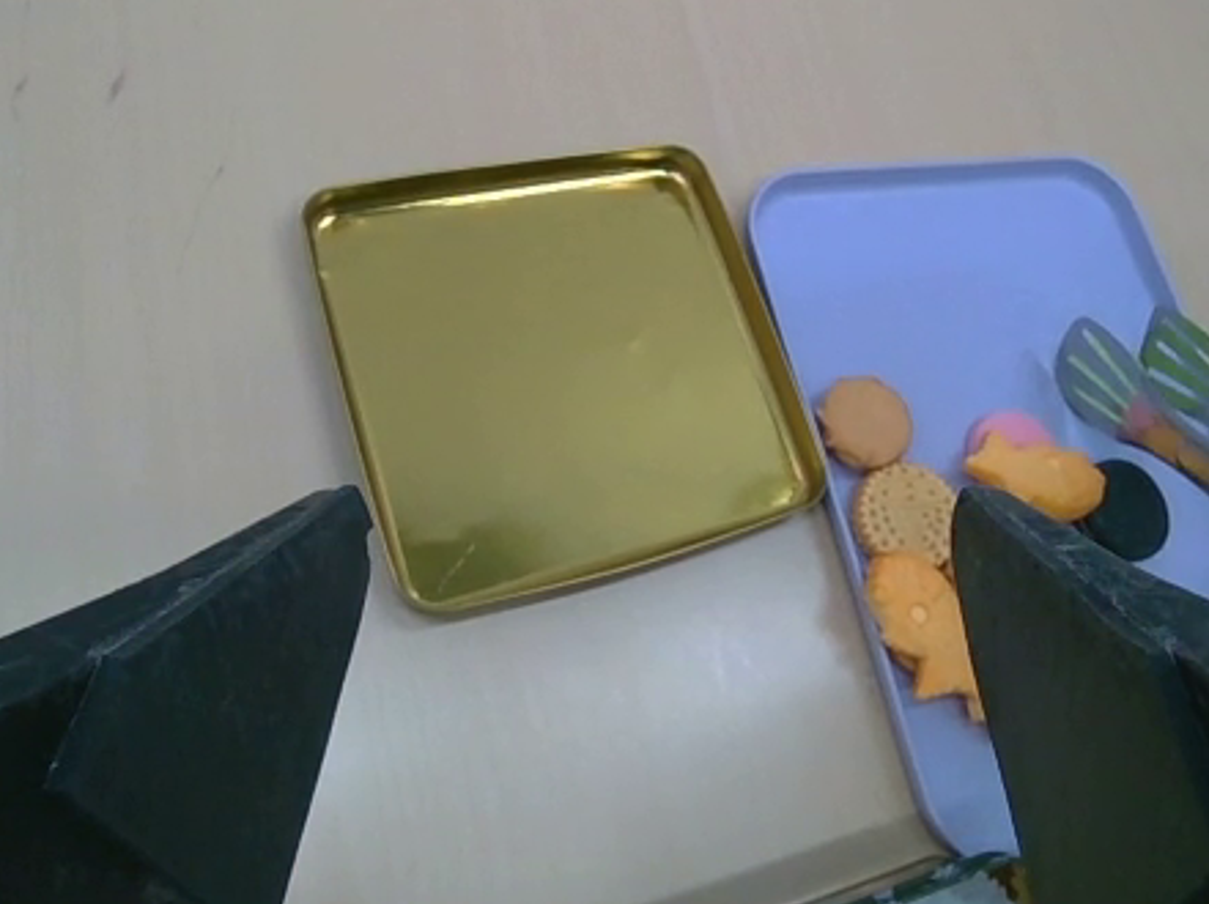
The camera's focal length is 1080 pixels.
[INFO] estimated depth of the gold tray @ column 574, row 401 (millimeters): 424
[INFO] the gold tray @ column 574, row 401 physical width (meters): 0.176
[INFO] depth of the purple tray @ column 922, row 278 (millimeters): 503
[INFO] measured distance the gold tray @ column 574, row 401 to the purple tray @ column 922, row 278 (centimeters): 18.2
